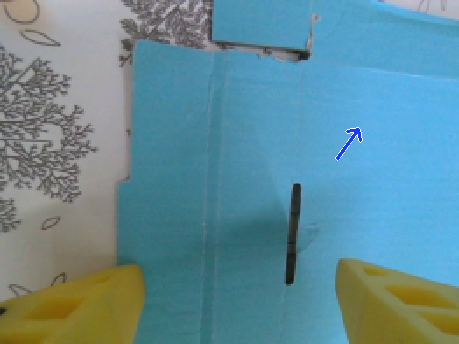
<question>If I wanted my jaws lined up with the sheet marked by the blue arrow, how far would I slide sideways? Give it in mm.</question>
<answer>Right 49 millimetres</answer>
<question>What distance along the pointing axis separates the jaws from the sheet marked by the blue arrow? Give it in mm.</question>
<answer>39 millimetres</answer>
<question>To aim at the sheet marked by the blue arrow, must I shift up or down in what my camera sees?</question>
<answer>Up</answer>
